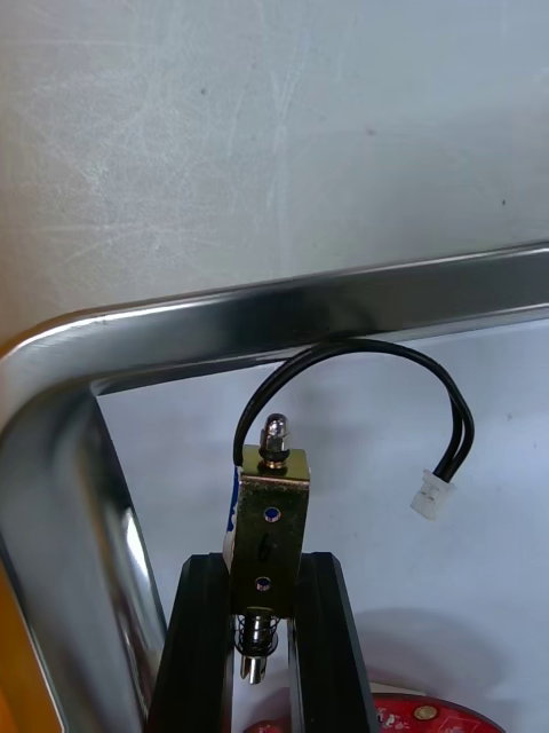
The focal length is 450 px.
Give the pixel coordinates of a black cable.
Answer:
(373, 346)

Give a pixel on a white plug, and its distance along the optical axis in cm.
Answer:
(431, 496), 12.1 cm

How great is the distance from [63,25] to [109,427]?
0.293 feet

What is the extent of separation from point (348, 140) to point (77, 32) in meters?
0.062

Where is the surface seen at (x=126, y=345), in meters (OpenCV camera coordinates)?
(-0.024, -0.002, 0.080)

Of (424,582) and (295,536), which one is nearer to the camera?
(295,536)

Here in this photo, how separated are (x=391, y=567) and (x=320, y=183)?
0.344 ft

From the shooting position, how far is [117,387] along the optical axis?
105mm

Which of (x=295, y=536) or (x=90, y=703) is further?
(x=90, y=703)

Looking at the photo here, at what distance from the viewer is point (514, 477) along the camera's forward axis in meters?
0.121

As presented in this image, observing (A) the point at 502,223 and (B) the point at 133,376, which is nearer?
(B) the point at 133,376

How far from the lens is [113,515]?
4.57 inches

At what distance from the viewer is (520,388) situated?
115 mm

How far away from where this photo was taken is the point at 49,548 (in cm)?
10.1

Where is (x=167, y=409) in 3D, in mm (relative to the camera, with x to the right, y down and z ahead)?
(-24, 13, 112)

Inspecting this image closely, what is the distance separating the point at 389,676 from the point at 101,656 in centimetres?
8.6

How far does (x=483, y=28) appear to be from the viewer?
0.097 m

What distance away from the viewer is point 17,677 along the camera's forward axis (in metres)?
0.100

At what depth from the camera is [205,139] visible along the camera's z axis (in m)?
0.100
